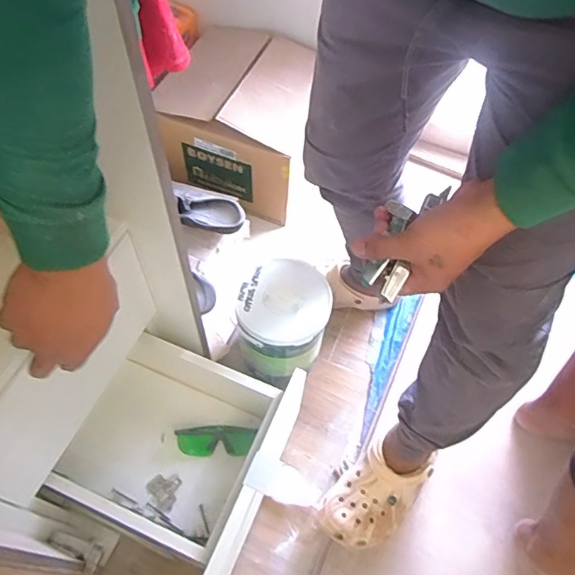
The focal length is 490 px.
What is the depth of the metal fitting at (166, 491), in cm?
84.4
